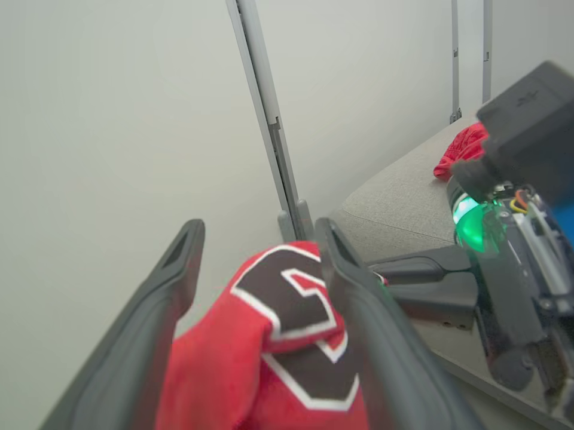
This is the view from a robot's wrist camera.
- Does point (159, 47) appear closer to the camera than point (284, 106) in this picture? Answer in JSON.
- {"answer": true}
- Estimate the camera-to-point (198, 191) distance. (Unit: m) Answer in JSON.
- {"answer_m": 0.671}
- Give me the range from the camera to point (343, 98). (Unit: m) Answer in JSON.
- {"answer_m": 0.921}
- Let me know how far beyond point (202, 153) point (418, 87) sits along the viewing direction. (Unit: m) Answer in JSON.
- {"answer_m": 0.535}
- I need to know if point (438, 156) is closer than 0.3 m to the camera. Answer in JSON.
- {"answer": false}
